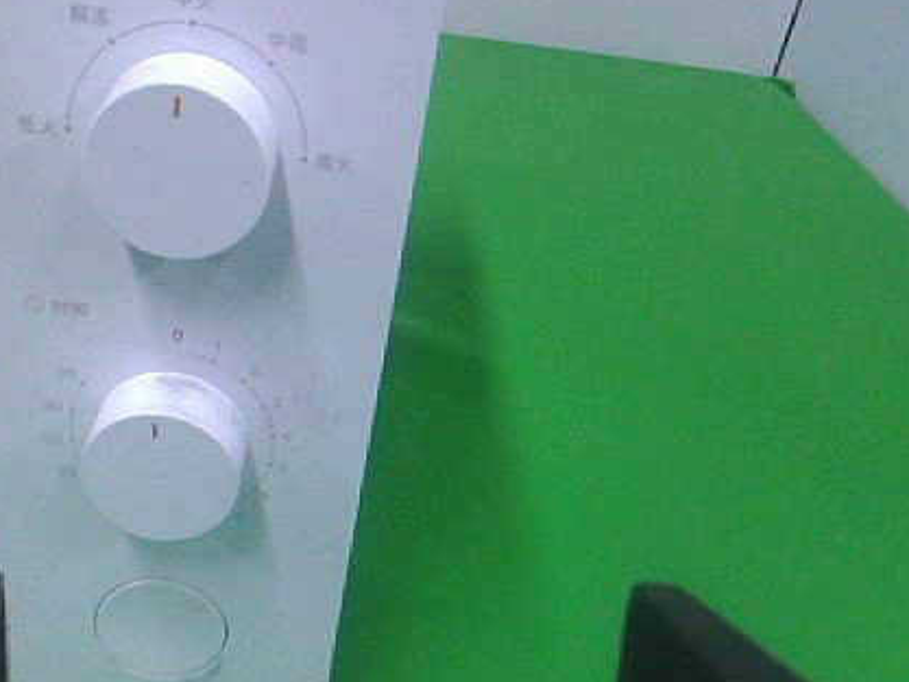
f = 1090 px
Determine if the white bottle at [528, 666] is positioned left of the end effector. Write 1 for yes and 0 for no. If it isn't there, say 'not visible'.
not visible
